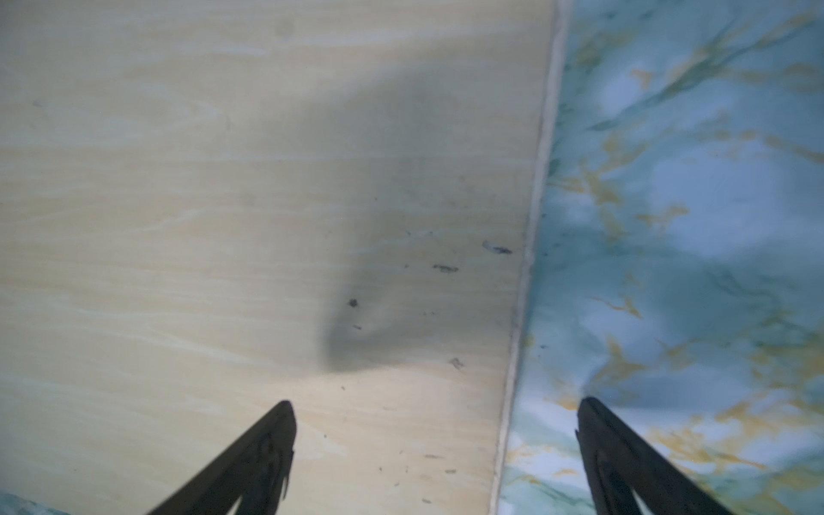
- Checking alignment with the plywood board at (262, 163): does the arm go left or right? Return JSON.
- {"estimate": "left"}
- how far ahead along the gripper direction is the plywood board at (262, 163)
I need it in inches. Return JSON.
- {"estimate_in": 1.0}
